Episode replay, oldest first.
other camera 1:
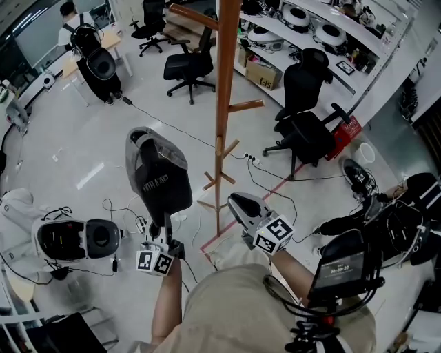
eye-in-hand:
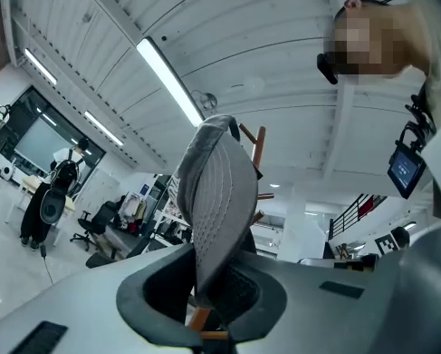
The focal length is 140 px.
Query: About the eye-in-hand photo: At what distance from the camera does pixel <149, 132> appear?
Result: Somewhere near 2.75 m.
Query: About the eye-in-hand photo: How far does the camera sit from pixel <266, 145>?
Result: It's roughly 2.20 m from the lens.
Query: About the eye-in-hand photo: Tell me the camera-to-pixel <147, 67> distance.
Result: 1.42 m or so.
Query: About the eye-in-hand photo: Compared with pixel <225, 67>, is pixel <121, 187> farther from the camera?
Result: yes
